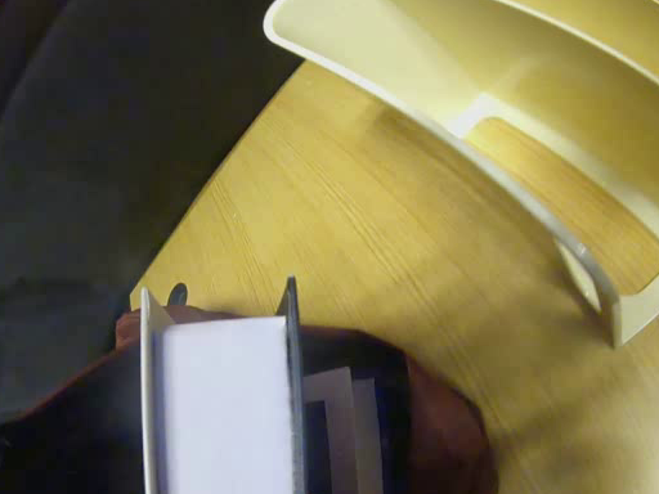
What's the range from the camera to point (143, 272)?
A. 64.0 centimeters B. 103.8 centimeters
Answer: A. 64.0 centimeters
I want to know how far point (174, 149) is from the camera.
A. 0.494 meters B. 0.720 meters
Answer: A. 0.494 meters
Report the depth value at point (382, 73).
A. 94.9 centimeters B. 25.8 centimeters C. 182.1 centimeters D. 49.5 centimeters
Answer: B. 25.8 centimeters
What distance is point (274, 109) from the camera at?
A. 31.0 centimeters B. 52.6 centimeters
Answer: B. 52.6 centimeters
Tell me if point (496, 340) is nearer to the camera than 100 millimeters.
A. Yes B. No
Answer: B. No
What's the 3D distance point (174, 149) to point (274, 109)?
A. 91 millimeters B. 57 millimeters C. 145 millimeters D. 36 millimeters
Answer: C. 145 millimeters
